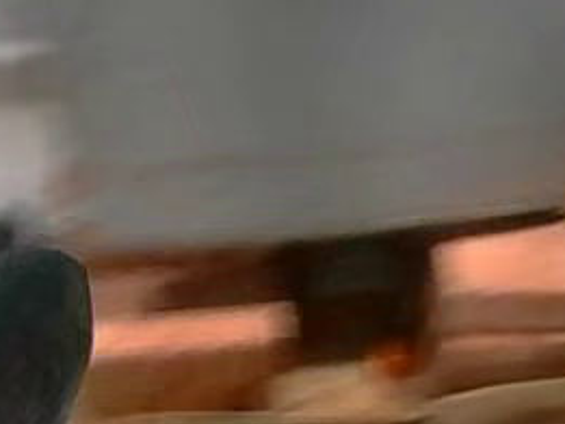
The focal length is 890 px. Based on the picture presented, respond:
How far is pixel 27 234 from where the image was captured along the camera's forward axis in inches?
40.99

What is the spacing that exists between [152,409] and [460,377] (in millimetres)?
297

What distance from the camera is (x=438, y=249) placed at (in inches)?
31.59

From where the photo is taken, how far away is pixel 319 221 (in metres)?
0.767

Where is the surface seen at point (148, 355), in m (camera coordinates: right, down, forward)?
(-0.122, 0.133, 0.800)

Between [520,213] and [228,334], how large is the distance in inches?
11.41

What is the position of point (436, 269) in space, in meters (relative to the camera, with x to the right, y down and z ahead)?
(0.138, 0.053, 0.788)

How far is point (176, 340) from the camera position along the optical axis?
80.8 centimetres

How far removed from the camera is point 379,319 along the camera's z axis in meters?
0.948

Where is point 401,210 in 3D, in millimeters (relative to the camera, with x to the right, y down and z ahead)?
(105, 1, 772)

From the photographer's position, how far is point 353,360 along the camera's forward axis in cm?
92.1

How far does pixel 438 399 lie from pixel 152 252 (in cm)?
30.6

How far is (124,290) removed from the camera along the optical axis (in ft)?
2.759

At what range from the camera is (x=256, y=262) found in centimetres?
85.6

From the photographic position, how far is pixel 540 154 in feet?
2.482
